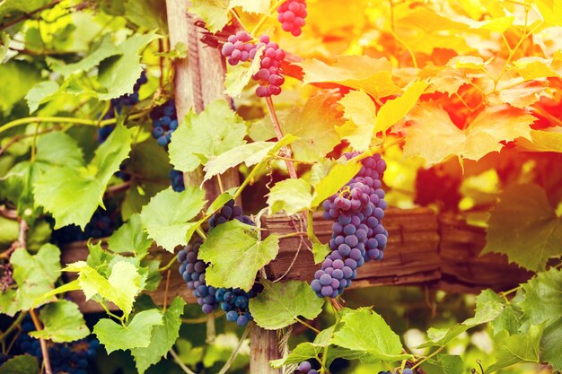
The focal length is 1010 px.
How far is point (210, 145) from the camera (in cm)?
117.7
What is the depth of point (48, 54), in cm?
140.6
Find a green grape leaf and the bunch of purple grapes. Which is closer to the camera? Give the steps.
Green grape leaf: at (82, 182), depth ≈ 126.9 cm
Bunch of purple grapes: at (354, 228), depth ≈ 108.9 cm
Compare the depths: 108.9 < 126.9
Closer to the camera: bunch of purple grapes
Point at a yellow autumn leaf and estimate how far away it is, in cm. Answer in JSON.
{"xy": [460, 139], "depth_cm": 113.1}
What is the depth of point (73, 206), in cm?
123.6
